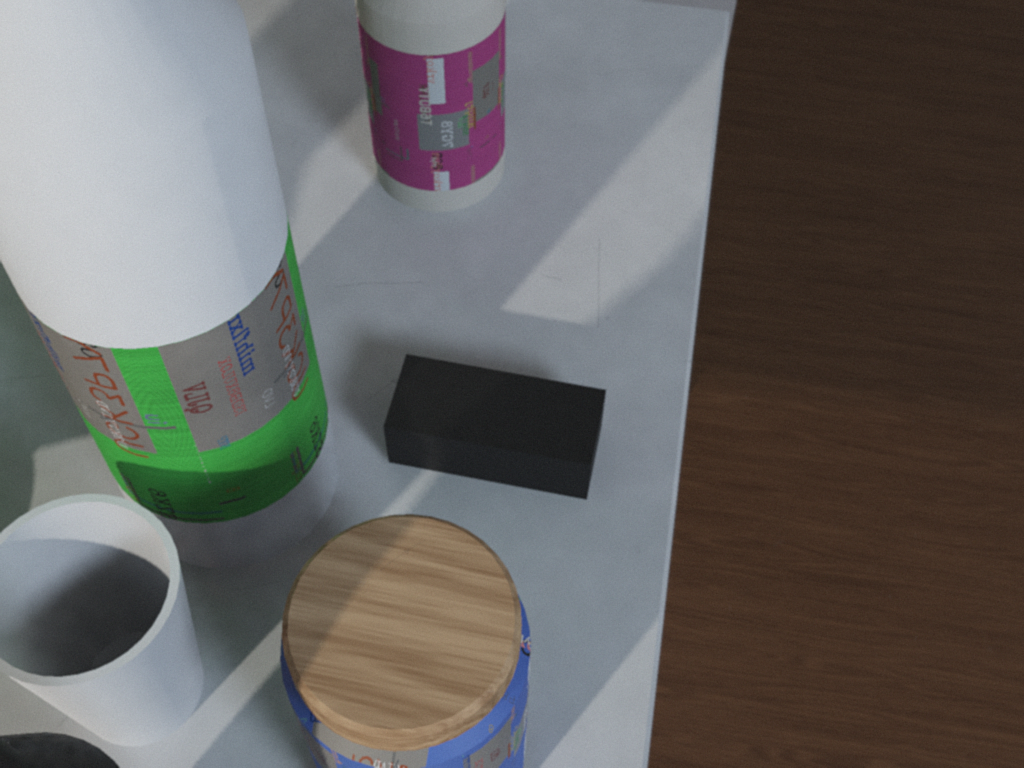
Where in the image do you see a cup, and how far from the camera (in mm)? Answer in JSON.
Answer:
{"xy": [96, 612], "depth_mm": 471}

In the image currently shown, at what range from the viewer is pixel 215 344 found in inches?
15.42

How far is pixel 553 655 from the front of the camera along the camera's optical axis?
19.34 inches

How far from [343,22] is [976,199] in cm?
111.4

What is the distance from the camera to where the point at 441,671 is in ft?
1.176

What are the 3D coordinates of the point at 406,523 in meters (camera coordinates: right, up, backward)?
(-0.032, -0.043, -0.384)

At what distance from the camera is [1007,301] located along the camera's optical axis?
1490mm

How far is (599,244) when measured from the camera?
1.986 ft

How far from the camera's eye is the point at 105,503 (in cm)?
42.4

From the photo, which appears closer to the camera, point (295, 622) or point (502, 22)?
point (295, 622)

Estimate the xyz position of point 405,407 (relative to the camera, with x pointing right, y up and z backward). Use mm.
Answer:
(-44, -10, -519)

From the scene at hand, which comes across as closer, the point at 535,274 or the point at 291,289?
the point at 291,289

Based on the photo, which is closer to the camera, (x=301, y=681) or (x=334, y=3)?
(x=301, y=681)

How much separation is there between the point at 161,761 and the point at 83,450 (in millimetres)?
144

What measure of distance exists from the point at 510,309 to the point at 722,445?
833 mm

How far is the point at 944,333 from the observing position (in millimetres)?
1463

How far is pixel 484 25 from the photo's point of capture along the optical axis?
0.532m

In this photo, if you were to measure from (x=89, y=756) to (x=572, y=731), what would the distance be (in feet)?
0.674
